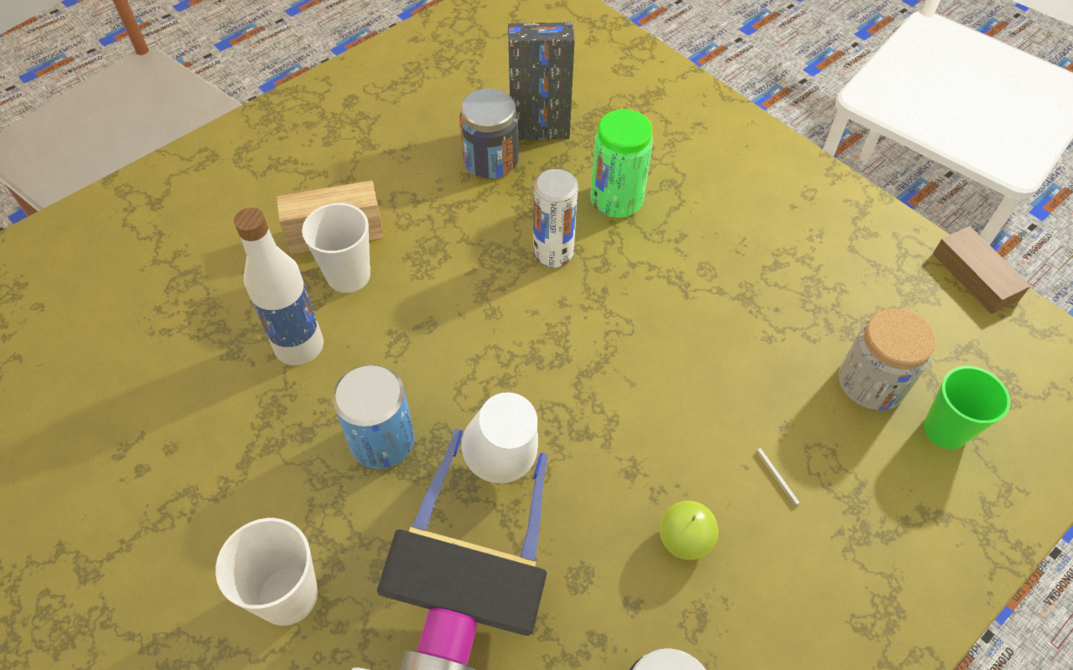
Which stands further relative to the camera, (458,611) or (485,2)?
(485,2)

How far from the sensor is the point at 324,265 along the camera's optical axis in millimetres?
1071

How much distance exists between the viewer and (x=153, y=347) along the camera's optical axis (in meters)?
1.07

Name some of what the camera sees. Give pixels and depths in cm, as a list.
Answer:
- bottle [277,292]: 94.7 cm
- cup [969,399]: 100.1 cm

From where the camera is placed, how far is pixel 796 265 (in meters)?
1.15

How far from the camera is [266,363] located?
1063 millimetres

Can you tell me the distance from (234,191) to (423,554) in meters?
0.64

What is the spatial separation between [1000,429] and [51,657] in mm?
1047

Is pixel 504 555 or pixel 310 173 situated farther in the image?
pixel 310 173

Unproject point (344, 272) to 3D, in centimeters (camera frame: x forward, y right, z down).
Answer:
(107.9, -23.5, -7.6)

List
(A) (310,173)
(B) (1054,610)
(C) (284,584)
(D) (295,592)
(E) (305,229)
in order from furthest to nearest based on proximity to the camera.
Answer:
(B) (1054,610)
(A) (310,173)
(E) (305,229)
(C) (284,584)
(D) (295,592)

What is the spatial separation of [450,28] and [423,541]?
895mm

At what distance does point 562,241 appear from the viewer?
110.1 cm

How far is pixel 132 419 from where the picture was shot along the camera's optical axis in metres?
1.02

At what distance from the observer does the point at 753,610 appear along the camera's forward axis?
904 mm

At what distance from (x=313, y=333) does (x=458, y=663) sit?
0.43 metres

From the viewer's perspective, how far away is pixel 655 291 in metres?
1.13

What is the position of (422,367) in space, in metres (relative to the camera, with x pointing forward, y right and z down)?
(1.062, -0.137, 0.039)
